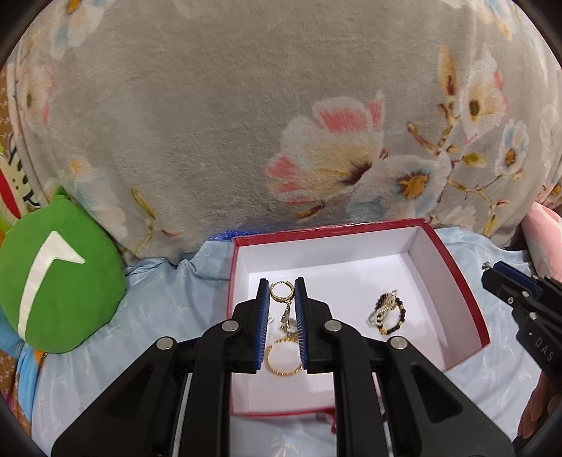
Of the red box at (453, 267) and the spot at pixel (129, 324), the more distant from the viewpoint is the spot at pixel (129, 324).
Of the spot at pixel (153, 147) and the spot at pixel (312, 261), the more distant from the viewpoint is the spot at pixel (312, 261).
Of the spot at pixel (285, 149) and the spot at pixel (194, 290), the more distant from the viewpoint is the spot at pixel (194, 290).
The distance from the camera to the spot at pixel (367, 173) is 32.1cm.
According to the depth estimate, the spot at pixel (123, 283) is 35.6cm from the camera.
